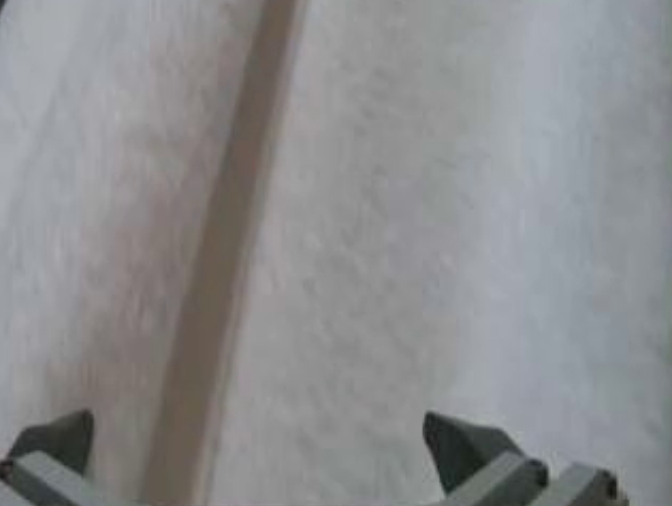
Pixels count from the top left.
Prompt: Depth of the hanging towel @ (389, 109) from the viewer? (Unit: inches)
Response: ~11.9 in

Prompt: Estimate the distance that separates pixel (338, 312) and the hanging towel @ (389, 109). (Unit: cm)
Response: ~7.5 cm

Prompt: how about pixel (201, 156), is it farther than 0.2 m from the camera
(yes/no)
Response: yes

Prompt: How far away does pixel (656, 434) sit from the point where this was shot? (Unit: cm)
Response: ~23.3 cm

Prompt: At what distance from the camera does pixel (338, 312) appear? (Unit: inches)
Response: ~10.4 in

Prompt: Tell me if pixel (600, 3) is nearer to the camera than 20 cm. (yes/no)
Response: no

